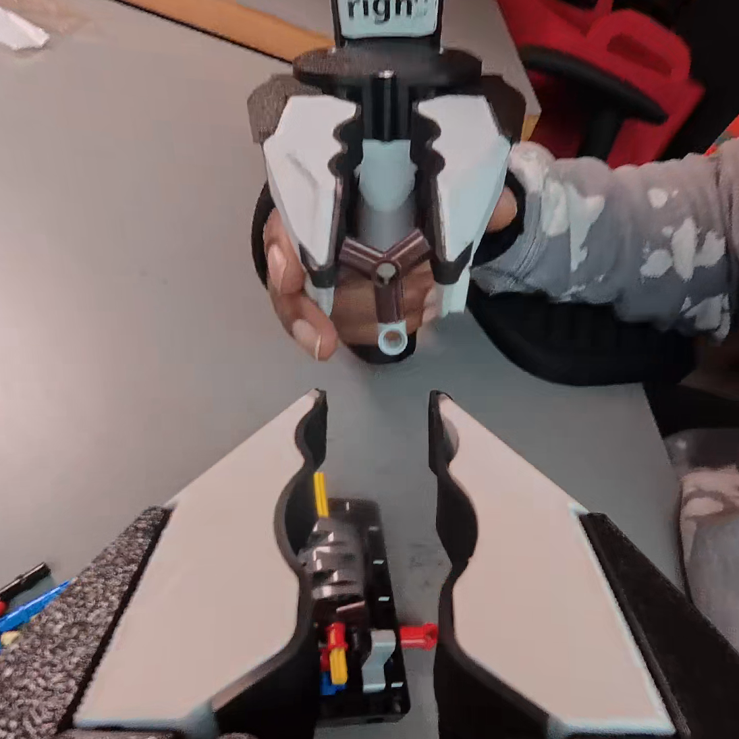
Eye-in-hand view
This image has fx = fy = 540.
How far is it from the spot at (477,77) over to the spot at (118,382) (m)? about 0.194 m
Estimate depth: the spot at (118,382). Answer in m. about 0.252 m
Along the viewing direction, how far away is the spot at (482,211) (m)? about 0.151 m
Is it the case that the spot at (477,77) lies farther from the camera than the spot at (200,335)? no
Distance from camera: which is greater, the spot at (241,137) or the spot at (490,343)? the spot at (241,137)
